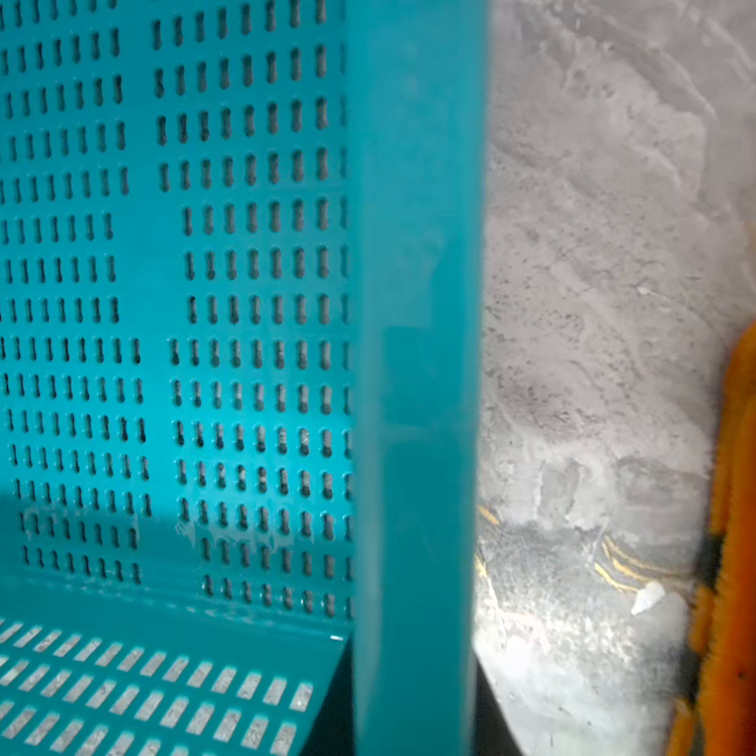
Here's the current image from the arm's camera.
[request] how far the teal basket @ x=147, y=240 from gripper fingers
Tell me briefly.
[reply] 13.7 centimeters in a straight line.
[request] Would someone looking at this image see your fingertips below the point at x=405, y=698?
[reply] No.
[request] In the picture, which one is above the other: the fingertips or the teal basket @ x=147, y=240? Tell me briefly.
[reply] In the picture, the teal basket @ x=147, y=240 is above the fingertips.
